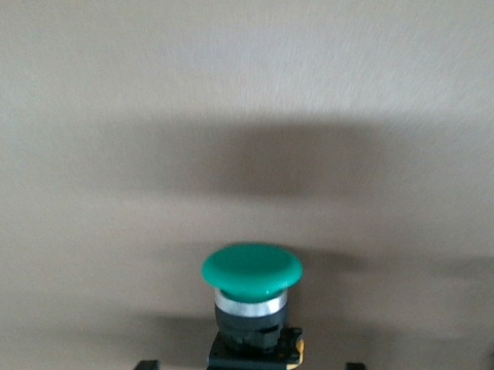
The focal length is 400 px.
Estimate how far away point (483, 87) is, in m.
0.15
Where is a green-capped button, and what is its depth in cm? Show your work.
Position in the image: (250, 273)
Edge pixels: (202, 273), (302, 273)
Size in the image = 302 - 202 = 100 px
True size ≈ 3.8 cm
Depth = focal length · true size / size in the image = 400 · 3.8 / 100 = 15.2 cm
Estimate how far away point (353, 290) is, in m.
0.18
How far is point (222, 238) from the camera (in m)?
0.18
